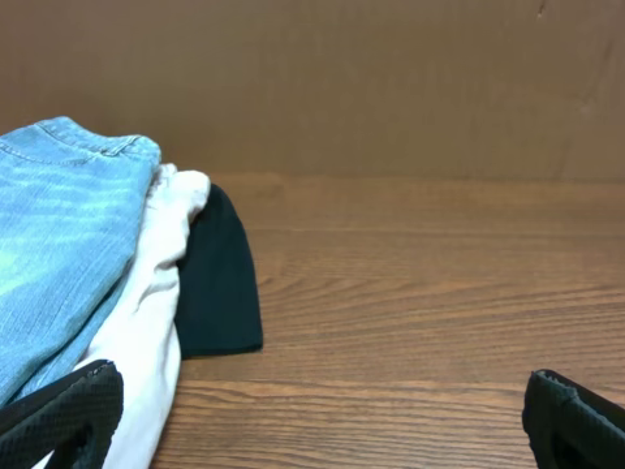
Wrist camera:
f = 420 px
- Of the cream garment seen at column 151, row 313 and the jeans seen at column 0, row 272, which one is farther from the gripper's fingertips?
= jeans
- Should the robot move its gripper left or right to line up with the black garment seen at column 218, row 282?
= left
